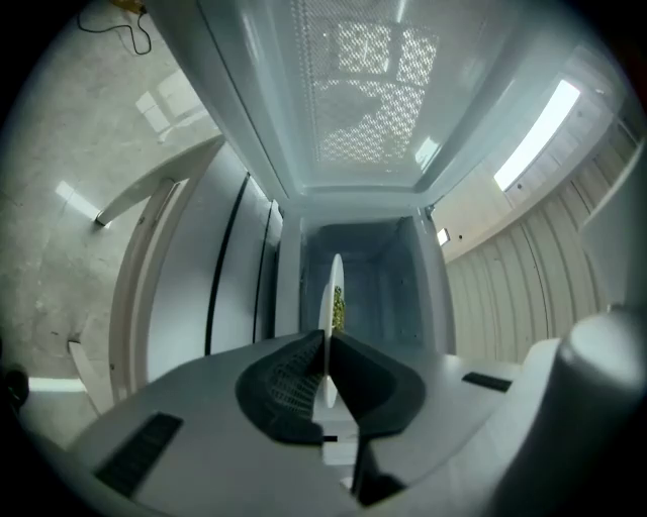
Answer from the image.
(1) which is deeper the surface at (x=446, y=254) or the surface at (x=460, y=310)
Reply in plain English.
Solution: It's the surface at (x=446, y=254).
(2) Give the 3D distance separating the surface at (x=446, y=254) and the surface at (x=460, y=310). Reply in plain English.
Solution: I'd say 0.82 metres.
